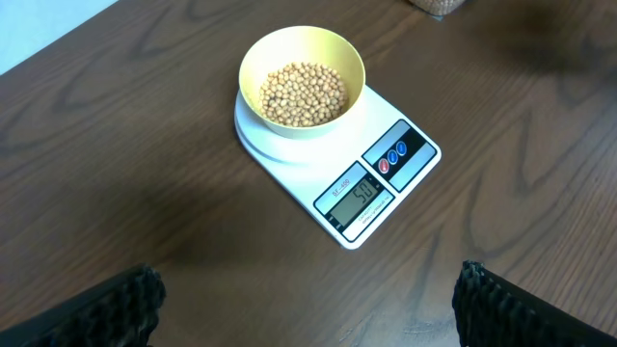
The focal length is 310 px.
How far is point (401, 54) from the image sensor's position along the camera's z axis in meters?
0.408

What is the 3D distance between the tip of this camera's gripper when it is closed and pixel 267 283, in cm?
22.3

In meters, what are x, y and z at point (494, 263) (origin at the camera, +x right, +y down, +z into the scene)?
(0.181, 0.089, 0.308)

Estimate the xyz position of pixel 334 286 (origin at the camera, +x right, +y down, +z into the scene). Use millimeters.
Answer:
(22, 109, 301)

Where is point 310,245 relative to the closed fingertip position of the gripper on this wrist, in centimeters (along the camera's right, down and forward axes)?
(0.1, 3.8, 22.0)

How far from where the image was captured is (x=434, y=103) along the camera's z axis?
379 millimetres

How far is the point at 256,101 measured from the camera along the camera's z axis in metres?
0.316

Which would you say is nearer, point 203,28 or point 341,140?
point 341,140

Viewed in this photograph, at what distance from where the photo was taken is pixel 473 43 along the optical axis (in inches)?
16.33

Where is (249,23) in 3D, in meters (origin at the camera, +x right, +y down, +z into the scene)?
(-0.086, -0.207, 0.430)

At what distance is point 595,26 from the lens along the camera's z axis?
42.5 cm

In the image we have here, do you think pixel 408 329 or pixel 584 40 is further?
pixel 584 40

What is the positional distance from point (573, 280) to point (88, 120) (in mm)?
555

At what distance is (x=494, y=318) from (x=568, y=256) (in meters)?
0.318

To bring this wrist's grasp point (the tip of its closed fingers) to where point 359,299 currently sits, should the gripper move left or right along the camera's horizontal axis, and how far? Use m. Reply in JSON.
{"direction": "right", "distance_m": 0.046}

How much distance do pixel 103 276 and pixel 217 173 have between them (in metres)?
0.149

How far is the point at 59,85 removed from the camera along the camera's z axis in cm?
39.3

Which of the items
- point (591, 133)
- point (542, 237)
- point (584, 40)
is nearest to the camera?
point (542, 237)

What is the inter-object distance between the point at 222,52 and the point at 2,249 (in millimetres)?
322

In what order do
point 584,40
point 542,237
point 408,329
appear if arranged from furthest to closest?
point 584,40, point 542,237, point 408,329

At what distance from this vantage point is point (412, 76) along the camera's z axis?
395mm

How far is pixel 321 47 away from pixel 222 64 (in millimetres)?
149

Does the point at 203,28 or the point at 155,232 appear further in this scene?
the point at 203,28

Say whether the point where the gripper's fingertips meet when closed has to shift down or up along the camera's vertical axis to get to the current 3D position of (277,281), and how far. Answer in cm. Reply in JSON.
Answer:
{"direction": "down", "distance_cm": 7.1}

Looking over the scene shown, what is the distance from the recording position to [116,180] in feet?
1.126

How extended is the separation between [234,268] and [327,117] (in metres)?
0.175

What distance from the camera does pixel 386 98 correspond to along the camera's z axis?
1.254ft
